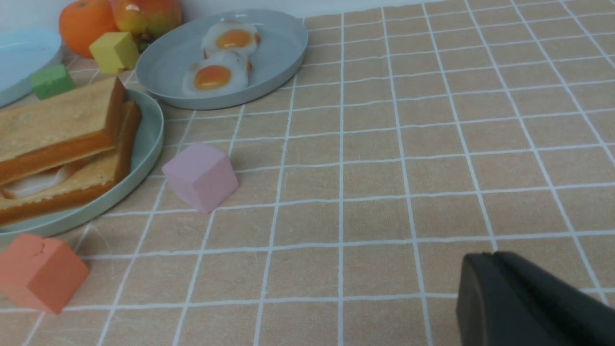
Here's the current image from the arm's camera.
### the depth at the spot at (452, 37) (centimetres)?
45.8

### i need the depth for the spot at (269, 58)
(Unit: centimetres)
47.4

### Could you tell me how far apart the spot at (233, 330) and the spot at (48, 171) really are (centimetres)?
20.9

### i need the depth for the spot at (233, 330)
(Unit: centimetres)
25.4

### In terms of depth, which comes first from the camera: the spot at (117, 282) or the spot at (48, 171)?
spot at (117, 282)

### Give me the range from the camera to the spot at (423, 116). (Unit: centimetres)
37.1

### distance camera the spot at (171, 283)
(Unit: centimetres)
28.5

